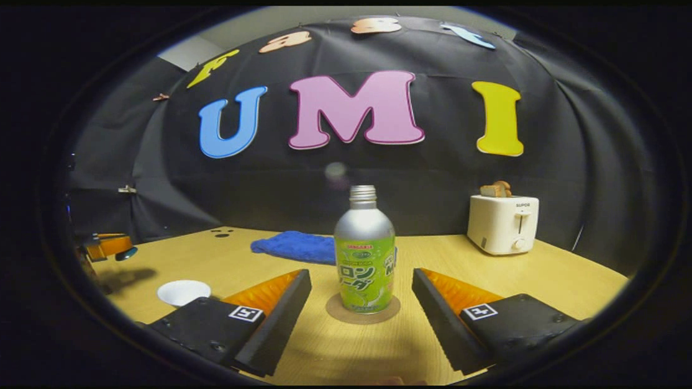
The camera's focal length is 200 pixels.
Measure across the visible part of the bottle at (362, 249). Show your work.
Real span ≈ 6.3 cm
Opposite edges: (335, 251), (395, 248)
Span in the image = sqrt((395 - 335)^2 + (251 - 248)^2) = 60 px
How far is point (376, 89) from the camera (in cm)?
45.1
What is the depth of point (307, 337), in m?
0.164
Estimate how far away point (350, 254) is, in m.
0.192
